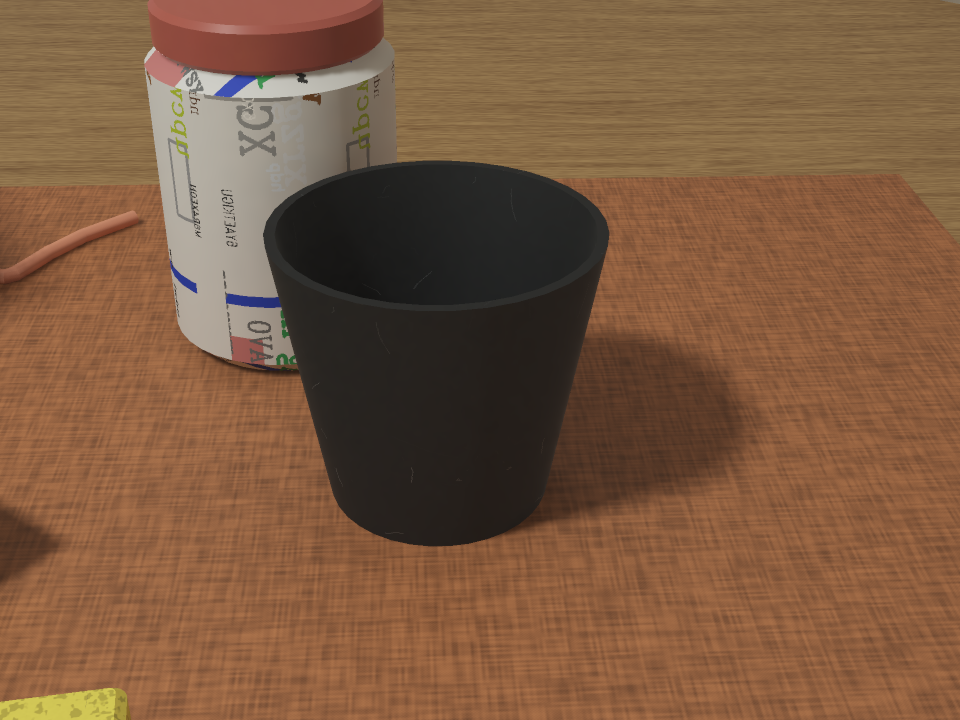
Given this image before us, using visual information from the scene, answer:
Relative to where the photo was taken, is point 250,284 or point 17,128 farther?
point 17,128

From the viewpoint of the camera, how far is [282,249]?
0.345 metres

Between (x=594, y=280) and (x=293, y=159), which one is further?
(x=293, y=159)

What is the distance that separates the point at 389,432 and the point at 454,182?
88mm

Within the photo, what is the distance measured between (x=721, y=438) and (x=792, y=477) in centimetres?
2.7

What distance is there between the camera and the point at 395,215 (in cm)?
38.1

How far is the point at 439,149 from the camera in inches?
92.78

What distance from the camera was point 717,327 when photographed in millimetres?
463

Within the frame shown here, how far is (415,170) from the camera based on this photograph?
0.378 meters

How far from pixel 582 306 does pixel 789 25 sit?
2899 mm

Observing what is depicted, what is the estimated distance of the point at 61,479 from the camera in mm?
382

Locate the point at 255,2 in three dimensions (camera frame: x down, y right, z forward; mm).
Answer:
(-109, -69, 393)

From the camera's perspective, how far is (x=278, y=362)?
0.427 metres

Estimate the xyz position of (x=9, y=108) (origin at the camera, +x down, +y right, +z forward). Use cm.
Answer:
(-49.2, -92.1, 251.5)

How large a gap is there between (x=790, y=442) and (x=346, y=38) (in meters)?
0.184

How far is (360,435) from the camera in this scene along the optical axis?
1.105ft

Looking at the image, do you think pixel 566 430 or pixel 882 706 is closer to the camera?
pixel 882 706

